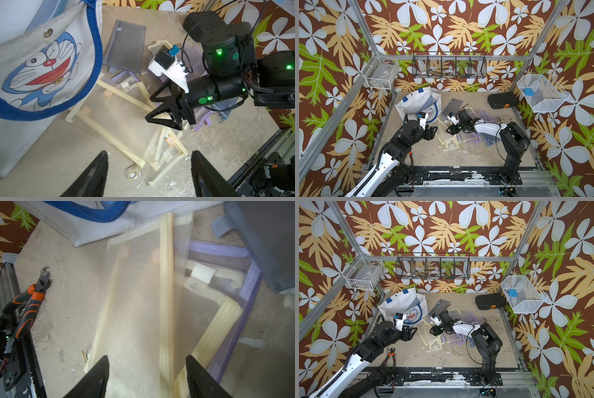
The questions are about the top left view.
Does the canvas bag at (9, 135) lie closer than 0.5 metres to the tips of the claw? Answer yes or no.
Yes.
